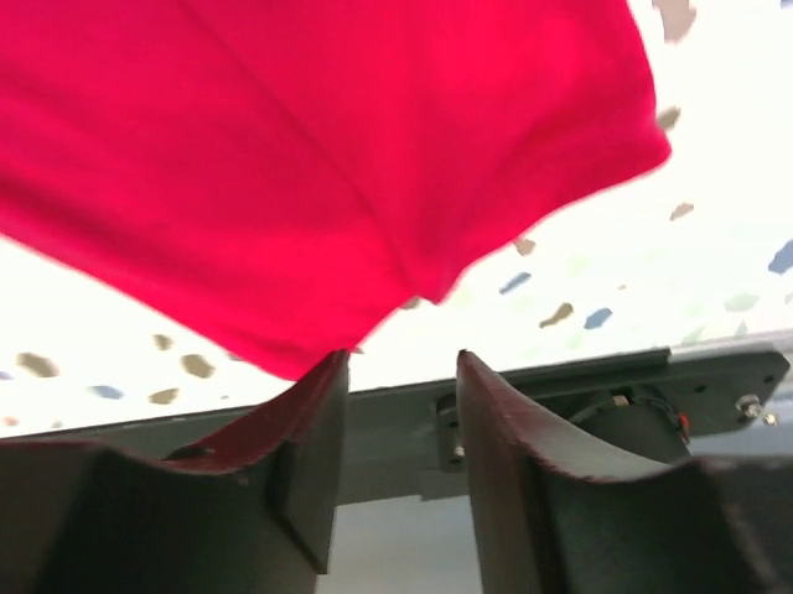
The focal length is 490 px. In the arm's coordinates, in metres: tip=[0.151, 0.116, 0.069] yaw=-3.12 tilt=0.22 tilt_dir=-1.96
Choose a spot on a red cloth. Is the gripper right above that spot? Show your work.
Red cloth: pixel (276, 170)
Spot straight below the gripper: (389, 253)
Offset right in the image ≈ -0.038 m
Offset up in the image ≈ 0.038 m
Image right, in the arm's axes = (cos(yaw), sin(yaw)) = (cos(-3.12), sin(-3.12)) = (-1.000, -0.022)
Image up, in the arm's axes = (-sin(yaw), cos(yaw)) = (0.022, -1.000)
Move = offset right × image right + offset up × image up = -0.038 × (-1.000, -0.022) + 0.038 × (0.022, -1.000) = (0.039, -0.037) m
New position = tip + move = (0.151, 0.116) + (0.039, -0.037) = (0.190, 0.079) m
Length of the move = √(0.039² + (-0.037)²) = 0.054 m
Lined up (within 0.02 m)? 0.054 ≥ 0.02, so no
